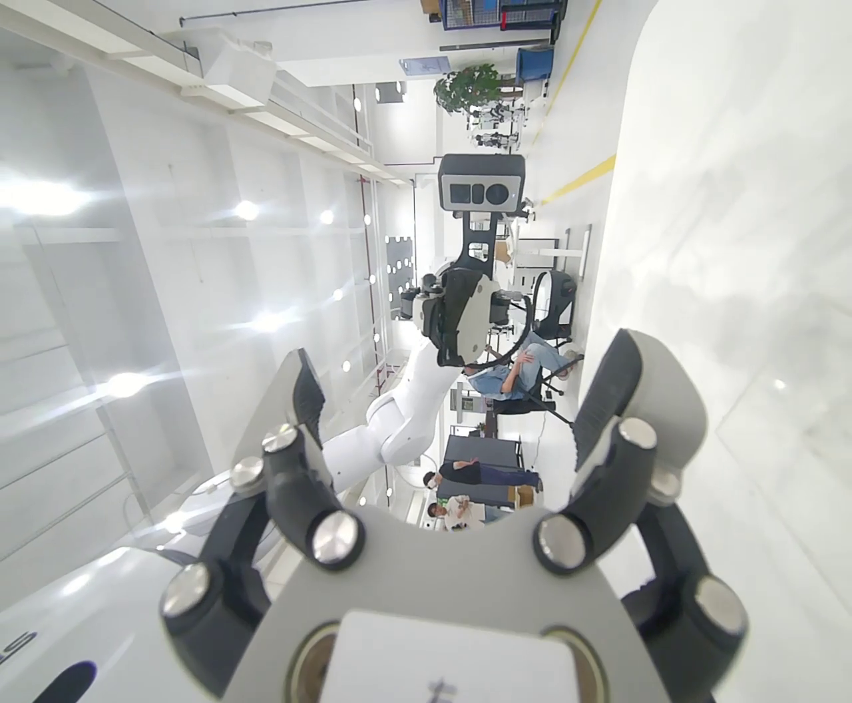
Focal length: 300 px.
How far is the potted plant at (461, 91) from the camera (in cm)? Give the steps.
True span ~ 103.1 cm
Opposite edges: (437, 102), (498, 75)
Apparent span = sqrt((498 - 437)**2 + (102 - 75)**2) = 67 px
Depth = focal length * true span / apparent span = 300 * 103.1 / 67 = 461.6 cm
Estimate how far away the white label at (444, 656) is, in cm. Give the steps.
True span ~ 3.6 cm
Opposite edges: (332, 656), (572, 656)
Apparent span = 572 - 332 = 240 px
Depth = focal length * true span / apparent span = 300 * 3.6 / 240 = 4.5 cm
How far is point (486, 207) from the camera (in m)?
0.240
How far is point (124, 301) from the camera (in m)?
3.335
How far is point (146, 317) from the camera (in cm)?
351.3
